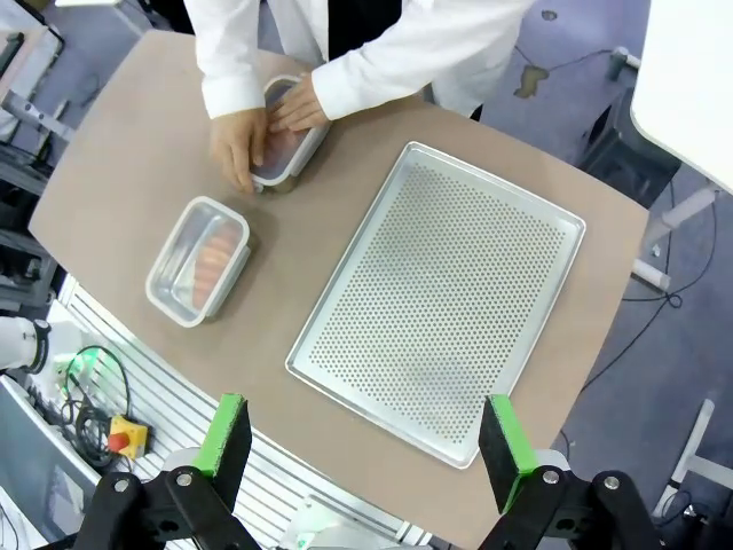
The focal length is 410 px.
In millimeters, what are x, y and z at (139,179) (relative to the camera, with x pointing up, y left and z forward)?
(209, 460, 731)

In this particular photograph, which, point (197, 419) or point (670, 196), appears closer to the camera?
point (197, 419)

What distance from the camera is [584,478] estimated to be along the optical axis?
1.27m

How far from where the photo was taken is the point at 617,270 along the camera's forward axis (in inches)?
21.76

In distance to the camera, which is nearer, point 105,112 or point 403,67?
point 403,67

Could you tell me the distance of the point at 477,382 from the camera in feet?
1.84

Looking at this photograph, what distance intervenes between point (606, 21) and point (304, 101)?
193.7 centimetres

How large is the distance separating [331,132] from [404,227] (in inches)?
8.46

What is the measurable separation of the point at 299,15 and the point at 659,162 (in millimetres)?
1092

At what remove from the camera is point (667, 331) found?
4.273 feet

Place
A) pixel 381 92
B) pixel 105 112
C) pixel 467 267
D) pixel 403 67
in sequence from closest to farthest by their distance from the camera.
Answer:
pixel 403 67 → pixel 381 92 → pixel 467 267 → pixel 105 112

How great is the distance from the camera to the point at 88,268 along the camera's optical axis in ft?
2.35

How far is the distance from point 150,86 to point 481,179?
2.442 feet

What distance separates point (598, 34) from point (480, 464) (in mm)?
2021

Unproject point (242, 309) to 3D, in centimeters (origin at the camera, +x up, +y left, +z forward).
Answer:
(-4.3, 20.1, 64.5)

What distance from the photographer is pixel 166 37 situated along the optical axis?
31.79 inches

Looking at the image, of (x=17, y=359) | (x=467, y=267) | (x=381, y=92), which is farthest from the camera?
(x=17, y=359)

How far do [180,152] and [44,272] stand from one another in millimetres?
1640

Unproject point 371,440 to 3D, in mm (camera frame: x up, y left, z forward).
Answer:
(-230, -6, 576)

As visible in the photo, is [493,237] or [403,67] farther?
[493,237]

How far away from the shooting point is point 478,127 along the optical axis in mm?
629

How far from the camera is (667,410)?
4.108 ft

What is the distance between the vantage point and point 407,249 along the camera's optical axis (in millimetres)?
614
